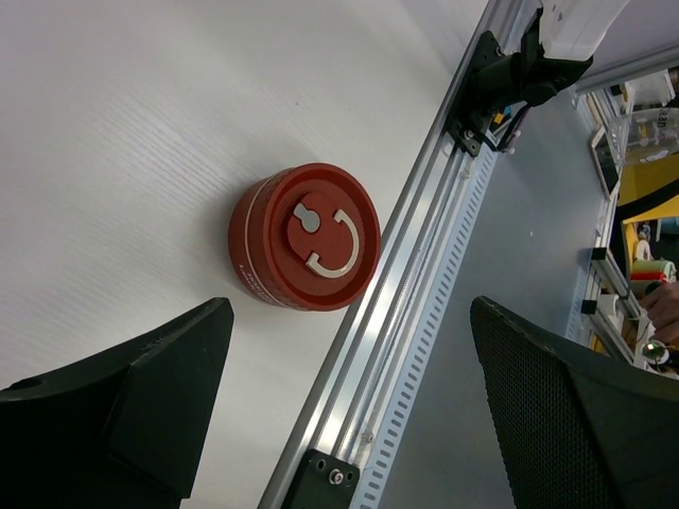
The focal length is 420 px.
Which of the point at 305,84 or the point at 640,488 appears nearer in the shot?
the point at 640,488

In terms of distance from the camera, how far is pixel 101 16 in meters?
0.28

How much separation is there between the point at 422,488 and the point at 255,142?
41.9cm

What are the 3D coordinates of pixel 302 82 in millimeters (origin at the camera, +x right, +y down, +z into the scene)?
(-40, -163, 389)

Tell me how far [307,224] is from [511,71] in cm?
37.9

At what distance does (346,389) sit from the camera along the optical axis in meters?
0.41

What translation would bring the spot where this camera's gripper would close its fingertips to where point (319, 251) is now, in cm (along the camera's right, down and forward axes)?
(-2.0, -2.2, 16.7)

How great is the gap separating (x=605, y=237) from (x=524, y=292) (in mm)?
406

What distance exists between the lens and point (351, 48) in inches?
17.03

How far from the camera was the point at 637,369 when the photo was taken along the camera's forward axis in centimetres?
8.4

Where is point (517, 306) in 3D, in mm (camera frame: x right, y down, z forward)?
(263, 79, 631)

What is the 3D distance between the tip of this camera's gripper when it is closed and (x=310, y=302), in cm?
16.2

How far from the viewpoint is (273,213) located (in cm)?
29.7

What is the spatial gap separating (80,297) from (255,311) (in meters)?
0.13

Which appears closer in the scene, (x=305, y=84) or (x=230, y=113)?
(x=230, y=113)

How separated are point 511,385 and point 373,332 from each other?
328mm

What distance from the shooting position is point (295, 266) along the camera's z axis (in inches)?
12.15

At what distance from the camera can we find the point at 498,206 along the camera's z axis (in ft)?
2.00

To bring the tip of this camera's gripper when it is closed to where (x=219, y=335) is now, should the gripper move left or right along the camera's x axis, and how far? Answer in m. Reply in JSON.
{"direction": "left", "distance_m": 0.042}

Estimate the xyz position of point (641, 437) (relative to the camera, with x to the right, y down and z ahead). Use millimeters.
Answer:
(44, 27, 61)

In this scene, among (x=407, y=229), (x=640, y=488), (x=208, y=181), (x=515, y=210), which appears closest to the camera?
(x=640, y=488)

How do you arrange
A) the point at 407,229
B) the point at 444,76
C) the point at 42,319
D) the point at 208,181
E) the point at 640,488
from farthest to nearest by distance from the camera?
the point at 444,76
the point at 407,229
the point at 208,181
the point at 42,319
the point at 640,488

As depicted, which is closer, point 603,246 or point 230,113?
point 230,113

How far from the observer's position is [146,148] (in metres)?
0.29

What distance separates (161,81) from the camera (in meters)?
0.30

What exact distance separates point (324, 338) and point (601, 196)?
2.623 ft

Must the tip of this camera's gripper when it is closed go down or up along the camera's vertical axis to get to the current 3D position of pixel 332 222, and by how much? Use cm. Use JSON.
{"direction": "up", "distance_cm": 4.5}
